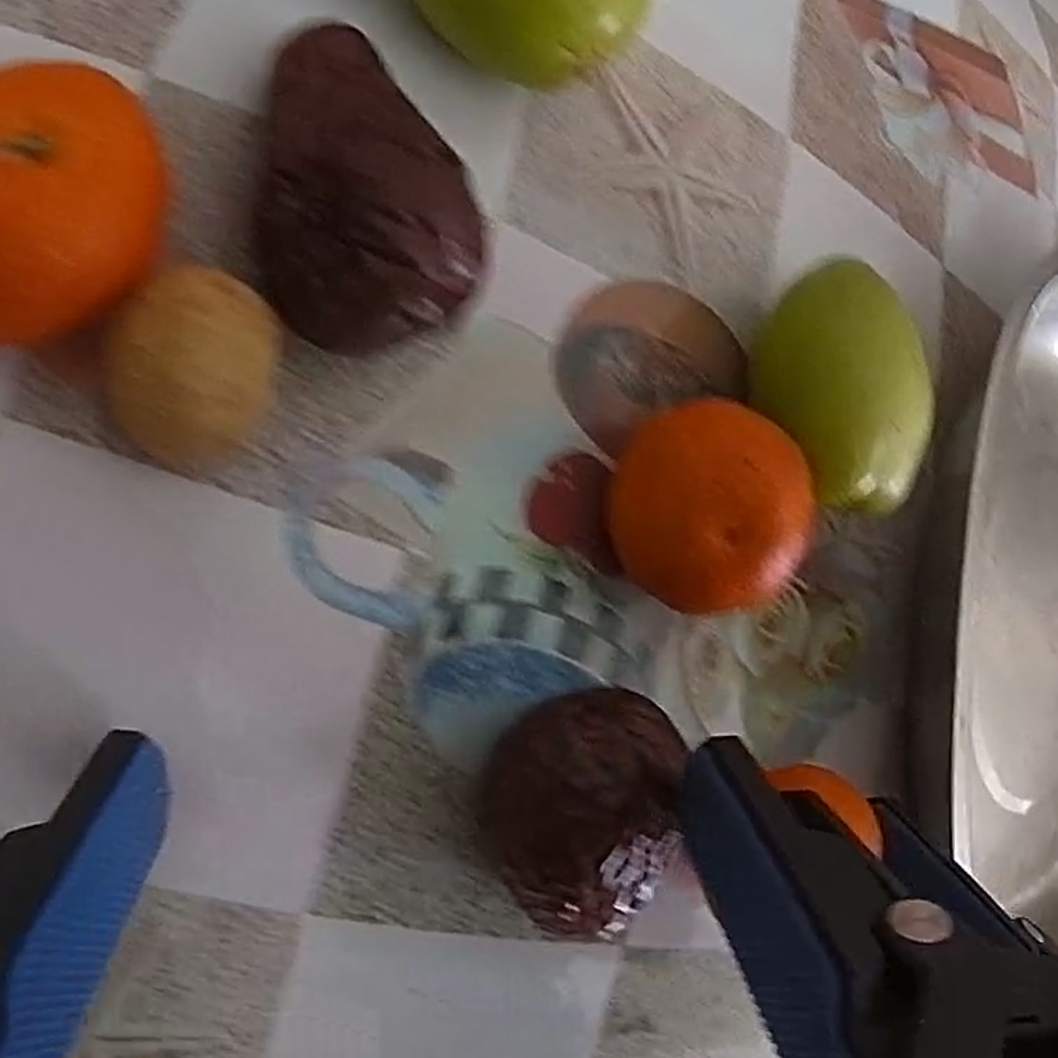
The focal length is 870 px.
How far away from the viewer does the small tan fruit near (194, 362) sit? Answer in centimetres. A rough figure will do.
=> 11cm
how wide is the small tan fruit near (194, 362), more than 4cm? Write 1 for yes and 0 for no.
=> 0
